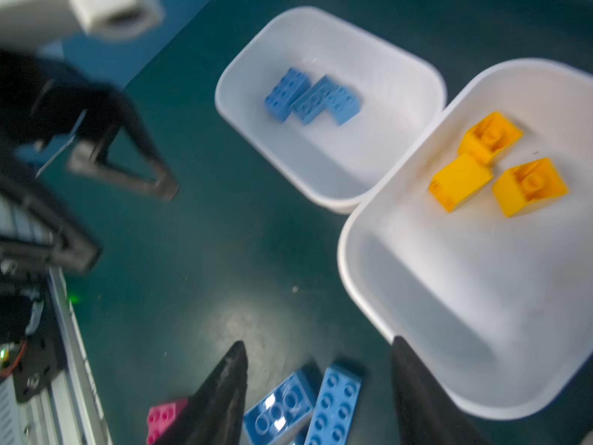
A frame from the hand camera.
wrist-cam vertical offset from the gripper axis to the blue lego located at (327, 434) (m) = down 0.168
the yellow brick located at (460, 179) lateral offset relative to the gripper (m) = right 0.137
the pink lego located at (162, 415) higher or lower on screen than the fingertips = lower
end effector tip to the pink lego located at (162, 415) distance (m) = 0.261
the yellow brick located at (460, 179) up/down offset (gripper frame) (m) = up 0.005
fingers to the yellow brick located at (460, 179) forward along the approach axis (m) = 0.154
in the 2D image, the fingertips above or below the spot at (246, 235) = below
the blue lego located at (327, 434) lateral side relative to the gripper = right
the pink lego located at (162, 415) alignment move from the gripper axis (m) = left 0.149, then down 0.199
